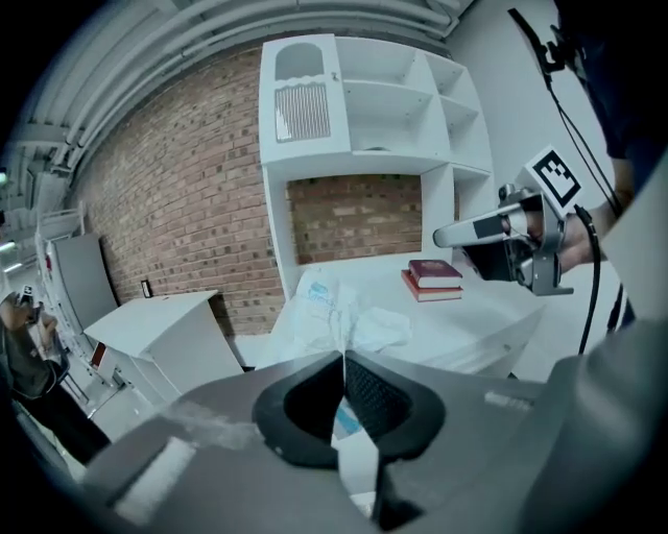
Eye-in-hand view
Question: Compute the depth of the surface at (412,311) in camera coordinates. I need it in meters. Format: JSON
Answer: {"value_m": 0.451}

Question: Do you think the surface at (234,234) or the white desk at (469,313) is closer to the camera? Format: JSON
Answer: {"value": "white desk at (469,313)"}

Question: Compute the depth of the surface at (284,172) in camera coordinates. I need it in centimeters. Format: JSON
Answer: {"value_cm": 54.4}

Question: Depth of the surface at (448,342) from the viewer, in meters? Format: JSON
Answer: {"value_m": 0.313}

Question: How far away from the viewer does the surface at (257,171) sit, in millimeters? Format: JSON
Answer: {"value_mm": 685}

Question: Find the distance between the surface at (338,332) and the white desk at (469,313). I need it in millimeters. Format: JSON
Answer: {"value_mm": 496}

